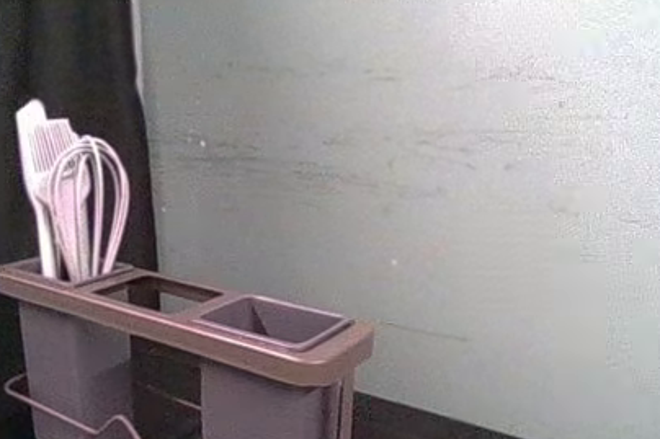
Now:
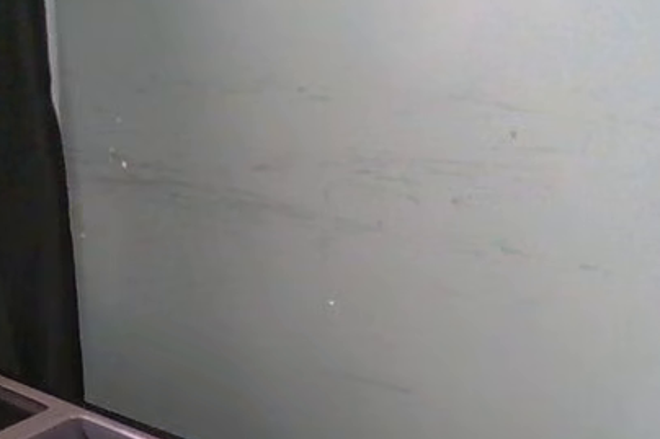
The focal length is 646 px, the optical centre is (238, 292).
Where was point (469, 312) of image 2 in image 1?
[521, 266]
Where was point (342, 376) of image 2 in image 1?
[404, 328]
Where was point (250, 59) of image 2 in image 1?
[321, 45]
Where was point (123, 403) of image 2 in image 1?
hidden
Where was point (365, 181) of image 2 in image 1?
[425, 151]
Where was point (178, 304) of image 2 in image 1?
[252, 268]
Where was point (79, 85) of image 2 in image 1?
[161, 73]
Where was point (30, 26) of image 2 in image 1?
[119, 22]
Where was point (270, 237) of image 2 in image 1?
[338, 204]
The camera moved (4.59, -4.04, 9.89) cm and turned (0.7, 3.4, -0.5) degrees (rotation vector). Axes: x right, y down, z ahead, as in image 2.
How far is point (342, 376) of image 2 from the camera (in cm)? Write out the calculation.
In image 1: (404, 328)
Lens distortion: small
Corrected for the turn = (404, 328) rotated by (-0.7, -3.4, 0.5) degrees = (363, 337)
Parallax in y = 337 − 376 = -39 px
Pixels from centre = 337 − 292 = 45 px
Depth = (focal length × move down − pixels from centre × move ahead) ÷ parallax = (646 × (-4.04) − 45 × 9.89) ÷ (-39) = (-2609.84 − 445.05) ÷ (-39) = -3054.89 ÷ (-39) = 78.3 cm
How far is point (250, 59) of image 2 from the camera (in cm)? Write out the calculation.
In image 1: (321, 45)
Lens distortion: small
Corrected for the turn = (321, 45) rotated by (-0.7, -3.4, 0.5) degrees = (284, 56)
Parallax in x = 284 − 250 = 34 px
Pixels from centre = 284 − 238 = 46 px
Depth = (focal length × move right − pixels from centre × move ahead) ÷ parallax = (646 × 4.59 − 46 × 9.89) ÷ 34 = (2965.14 − 454.94) ÷ 34 = 2510.2 ÷ 34 = 73.8 cm
